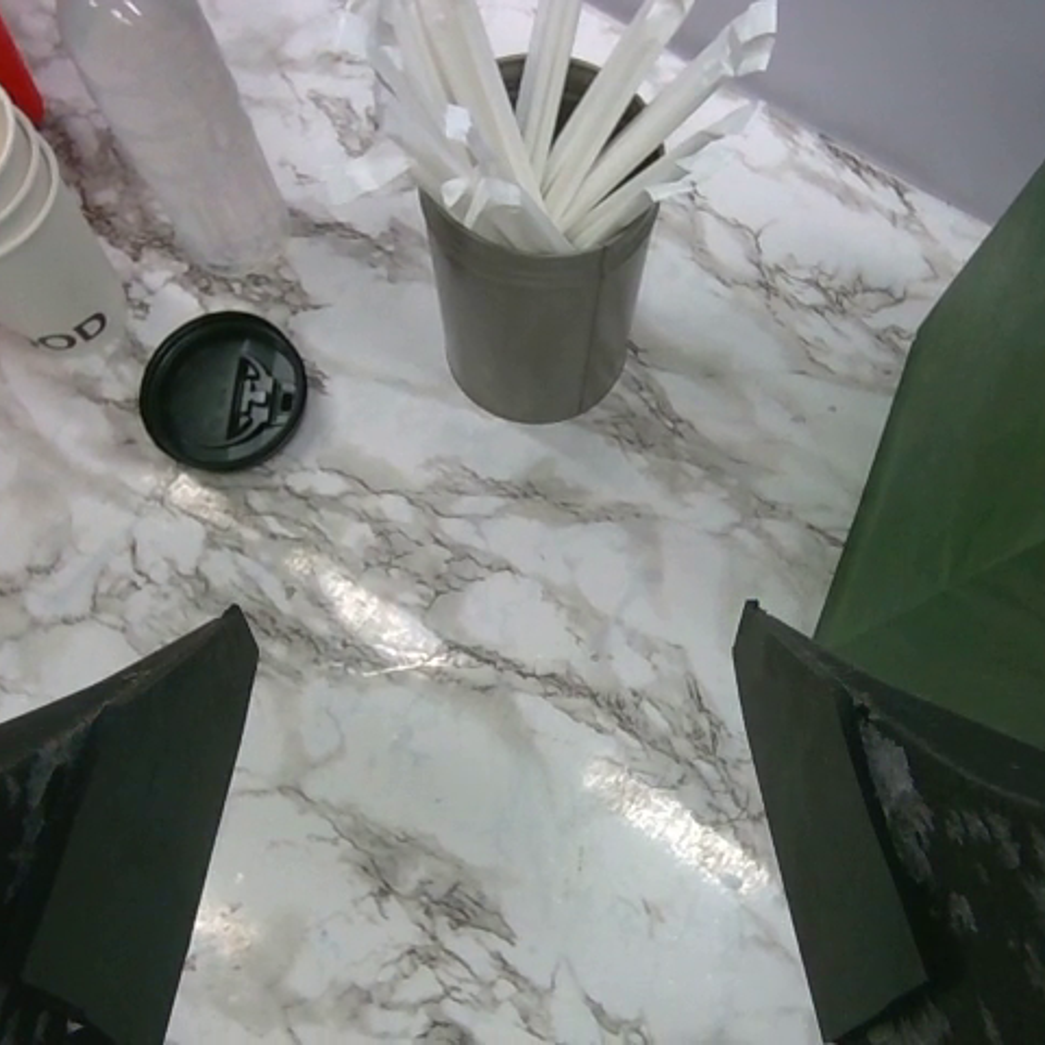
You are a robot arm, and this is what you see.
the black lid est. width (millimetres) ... 92
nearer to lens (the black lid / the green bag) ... green bag
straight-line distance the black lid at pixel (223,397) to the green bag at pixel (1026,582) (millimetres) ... 403
